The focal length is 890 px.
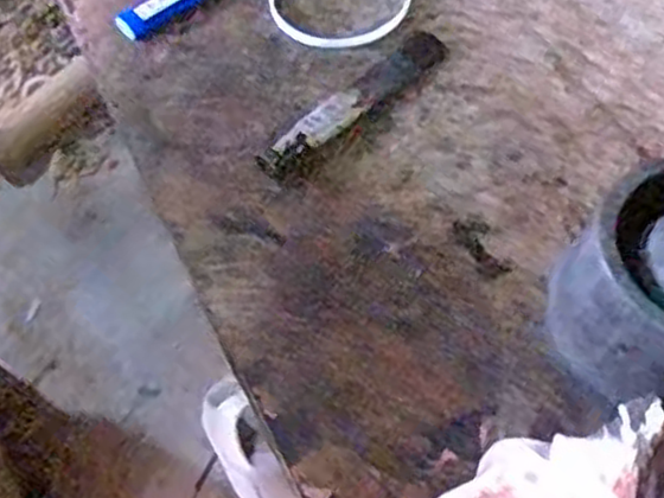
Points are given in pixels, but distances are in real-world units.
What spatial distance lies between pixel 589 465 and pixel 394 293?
213mm

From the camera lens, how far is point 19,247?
46.71 inches

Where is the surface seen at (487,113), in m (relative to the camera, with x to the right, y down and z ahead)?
(0.102, -0.090, 0.583)

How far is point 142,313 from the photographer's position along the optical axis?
111.3cm

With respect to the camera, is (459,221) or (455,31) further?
(455,31)

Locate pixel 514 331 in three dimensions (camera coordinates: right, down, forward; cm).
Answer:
(10.2, 4.5, 50.7)

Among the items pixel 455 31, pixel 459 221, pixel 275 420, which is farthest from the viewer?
pixel 455 31

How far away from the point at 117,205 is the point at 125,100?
614 millimetres

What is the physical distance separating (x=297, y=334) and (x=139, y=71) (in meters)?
0.226

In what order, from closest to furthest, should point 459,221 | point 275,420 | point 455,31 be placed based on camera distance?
point 275,420 < point 459,221 < point 455,31

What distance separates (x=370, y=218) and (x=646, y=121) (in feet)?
0.650

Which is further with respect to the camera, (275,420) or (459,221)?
(459,221)

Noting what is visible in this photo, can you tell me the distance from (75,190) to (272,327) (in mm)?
782

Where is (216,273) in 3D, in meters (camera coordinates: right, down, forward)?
(-0.069, 0.014, 0.526)

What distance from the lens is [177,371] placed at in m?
1.069

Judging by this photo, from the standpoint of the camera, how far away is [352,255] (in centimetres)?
53.1

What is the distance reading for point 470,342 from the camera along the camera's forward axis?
1.657 ft

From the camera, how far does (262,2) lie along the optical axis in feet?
2.065

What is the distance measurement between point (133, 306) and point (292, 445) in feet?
2.230

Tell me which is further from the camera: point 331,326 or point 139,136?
point 139,136

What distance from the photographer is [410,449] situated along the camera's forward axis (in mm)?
480

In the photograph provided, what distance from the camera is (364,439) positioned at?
1.587ft

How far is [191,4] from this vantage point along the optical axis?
0.627 m
